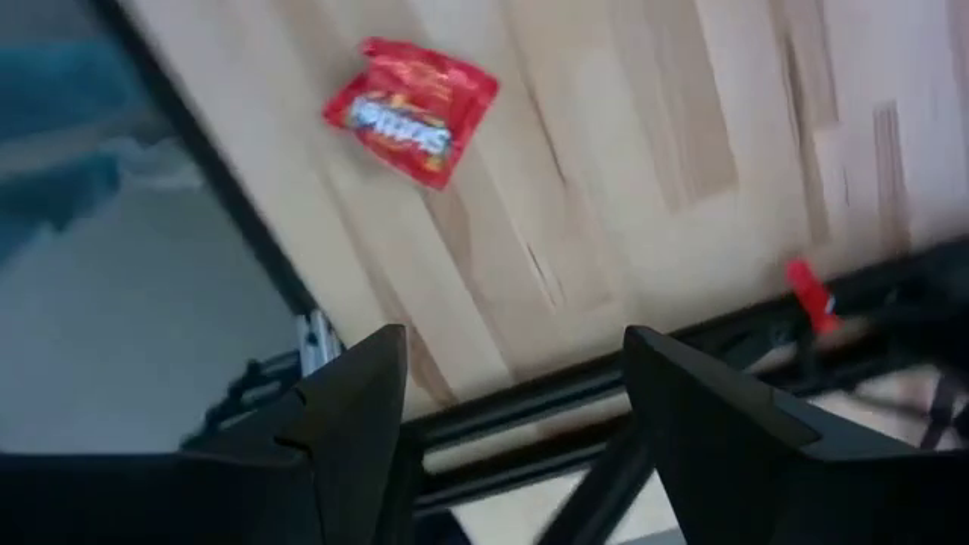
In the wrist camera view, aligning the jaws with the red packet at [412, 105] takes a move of 4.9 cm left and 4.6 cm up.
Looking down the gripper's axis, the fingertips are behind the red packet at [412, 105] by 18.5 cm.
